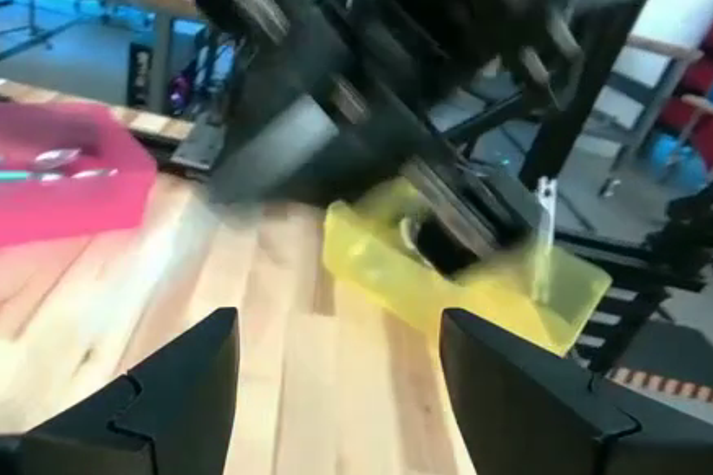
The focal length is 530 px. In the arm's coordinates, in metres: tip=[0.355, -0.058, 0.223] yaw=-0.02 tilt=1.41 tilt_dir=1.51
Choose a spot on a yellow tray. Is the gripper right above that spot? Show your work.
Yellow tray: pixel (369, 258)
Going straight down, the gripper lands: below the image
Offset right in the image ≈ 0.107 m
Offset up in the image ≈ 0.352 m
Image right, in the arm's axes = (cos(yaw), sin(yaw)) = (cos(-0.02), sin(-0.02)) = (1.000, -0.020)
Image up, in the arm's axes = (-sin(yaw), cos(yaw)) = (0.020, 1.000)
Move = offset right × image right + offset up × image up = 0.107 × (1.000, -0.020) + 0.352 × (0.020, 1.000) = (0.114, 0.350) m
New position = tip + move = (0.355, -0.058) + (0.114, 0.350) = (0.469, 0.292) m
Length of the move = √(0.114² + 0.350²) = 0.368 m
Lined up (within 0.02 m)? 0.368 ≥ 0.02, so no
